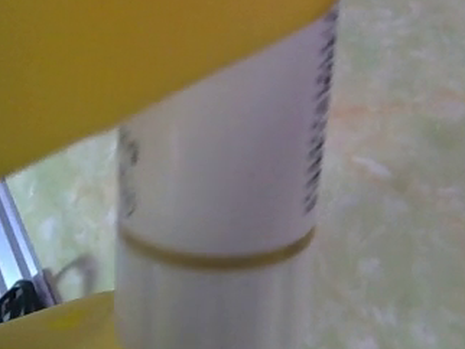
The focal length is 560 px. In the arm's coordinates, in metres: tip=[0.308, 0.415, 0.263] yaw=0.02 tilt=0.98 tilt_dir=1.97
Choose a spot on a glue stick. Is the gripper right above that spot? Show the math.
Glue stick: pixel (227, 178)
Going straight down, the gripper lands at: (313, 311)
Gap right in the picture ≈ 0.014 m, after correcting for the viewing angle (in raw pixels, the point is left of the landing spot)
Gap up in the picture ≈ 0.010 m
Picture right, in the arm's axes = (cos(yaw), sin(yaw)) = (cos(0.02), sin(0.02)) = (1.000, 0.020)
Picture up, in the arm's axes = (-sin(yaw), cos(yaw)) = (-0.020, 1.000)
Move = gap right × picture right + gap up × picture up = 0.014 × (1.000, 0.020) + 0.010 × (-0.020, 1.000) = (0.014, 0.010) m
New position = tip + move = (0.308, 0.415) + (0.014, 0.010) = (0.322, 0.425) m
Distance to move = √(0.014² + 0.010²) = 0.017 m
Lined up (within 0.02 m)? 0.017 < 0.02, so yes
